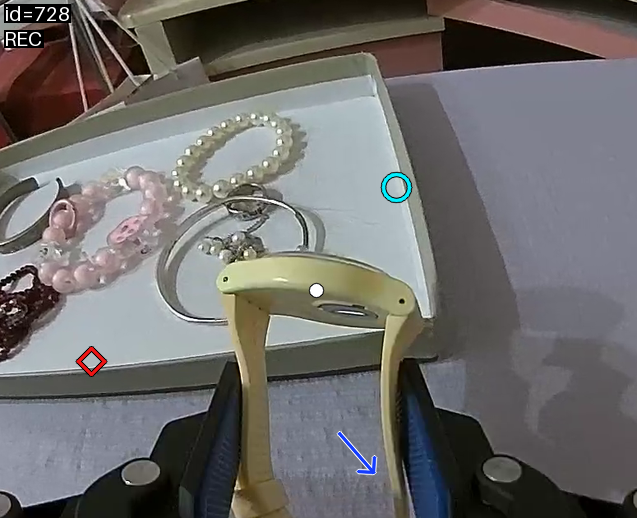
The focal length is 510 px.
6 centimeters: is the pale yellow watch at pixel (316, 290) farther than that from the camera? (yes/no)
yes
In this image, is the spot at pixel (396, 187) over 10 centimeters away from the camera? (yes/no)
yes
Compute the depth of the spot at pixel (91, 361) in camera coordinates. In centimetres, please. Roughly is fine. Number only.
21
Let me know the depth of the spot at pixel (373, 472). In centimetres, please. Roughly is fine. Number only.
16
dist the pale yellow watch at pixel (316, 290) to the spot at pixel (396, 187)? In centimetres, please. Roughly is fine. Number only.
14
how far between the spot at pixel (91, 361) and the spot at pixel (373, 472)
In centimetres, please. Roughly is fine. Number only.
13
